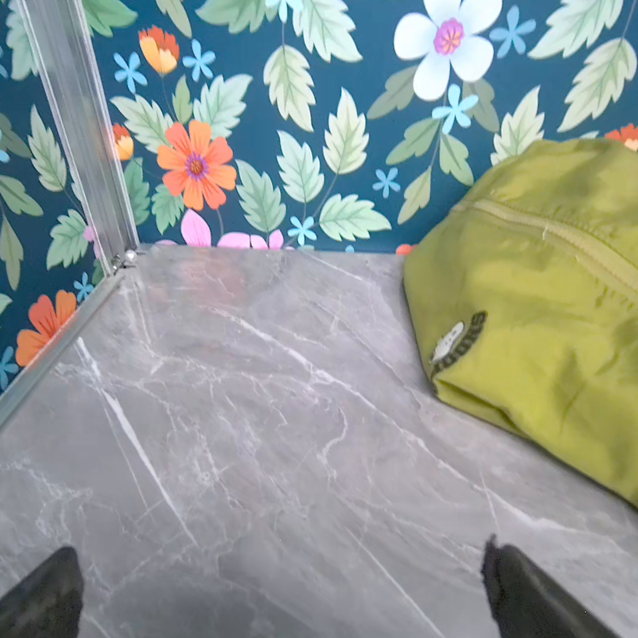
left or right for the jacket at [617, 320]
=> Easy: right.
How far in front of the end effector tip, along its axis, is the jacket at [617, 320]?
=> 5.8 inches more.
